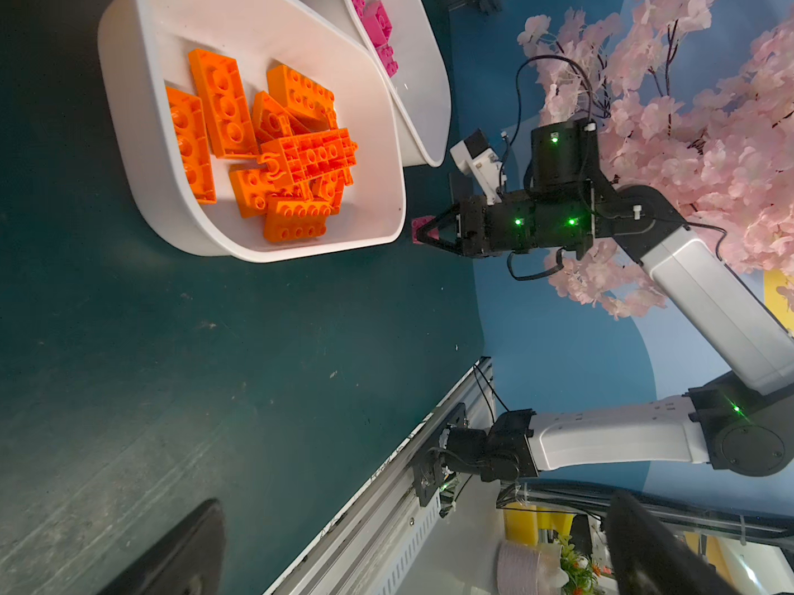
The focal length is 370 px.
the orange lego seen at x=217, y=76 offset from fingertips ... 0.135 m left, 0.098 m up, 0.234 m forward
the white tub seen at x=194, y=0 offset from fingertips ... 0.132 m left, 0.136 m up, 0.220 m forward
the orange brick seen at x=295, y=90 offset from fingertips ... 0.096 m left, 0.091 m up, 0.284 m forward
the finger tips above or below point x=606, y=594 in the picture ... above
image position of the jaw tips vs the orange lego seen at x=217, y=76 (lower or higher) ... lower
